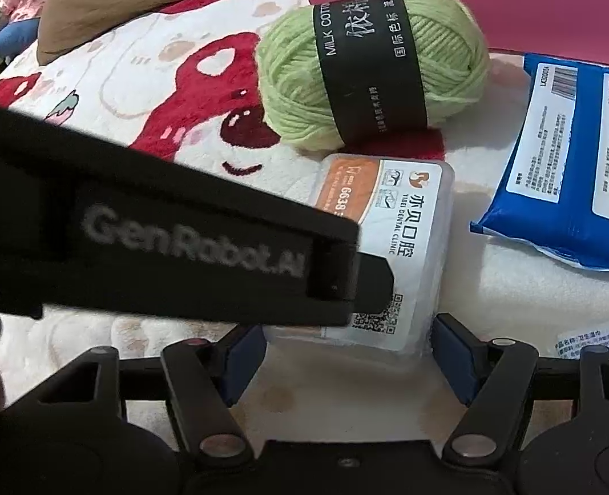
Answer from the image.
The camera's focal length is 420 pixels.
| the spot at pixel (426, 412) depth value (centimeters) | 13.0 |
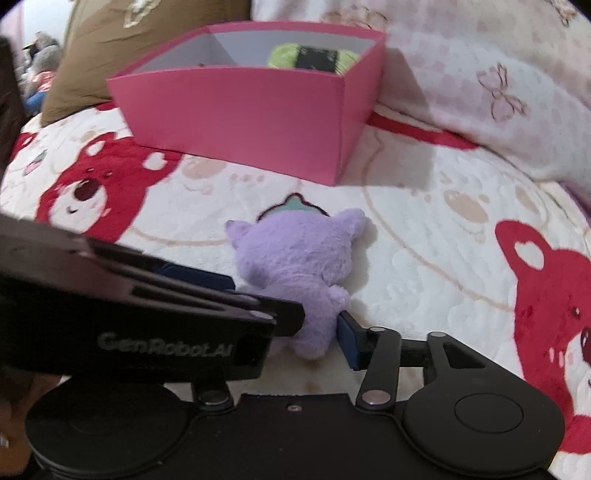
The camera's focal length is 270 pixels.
| the spot at pixel (364, 130) depth value (centimeters) | 28.5 |
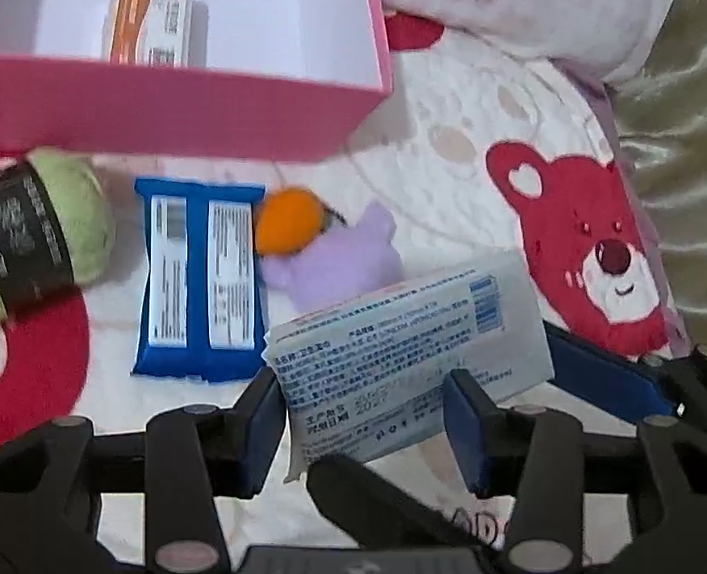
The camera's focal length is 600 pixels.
| the spot at pixel (143, 1) depth value (centimeters) | 35.5 |
